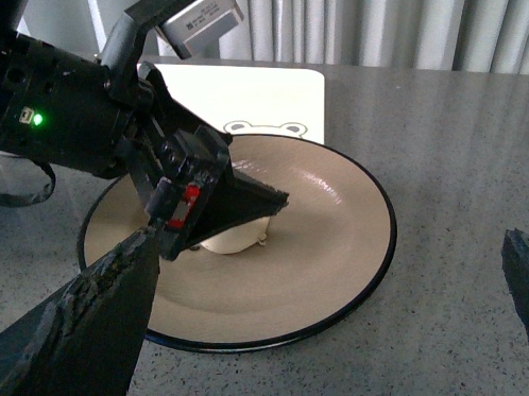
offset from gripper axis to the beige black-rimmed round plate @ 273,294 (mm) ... left: 17, down: 157
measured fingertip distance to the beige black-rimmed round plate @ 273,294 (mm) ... 198
